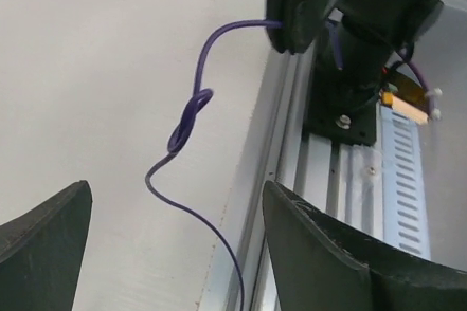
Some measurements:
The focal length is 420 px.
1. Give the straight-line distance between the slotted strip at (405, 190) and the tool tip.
Approximately 30.1 centimeters.
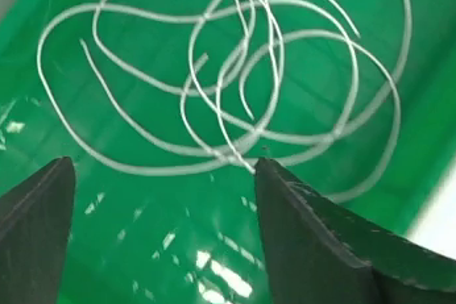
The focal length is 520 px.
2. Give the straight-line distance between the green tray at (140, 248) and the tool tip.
Approximately 18.7 centimeters.
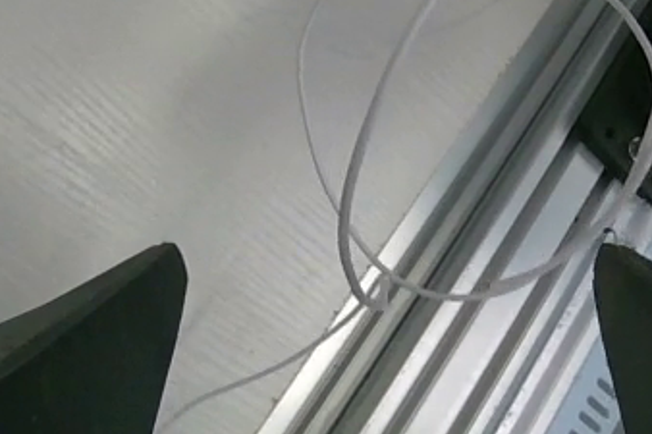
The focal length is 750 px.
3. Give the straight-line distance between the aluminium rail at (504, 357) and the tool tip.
Approximately 24.1 centimeters.
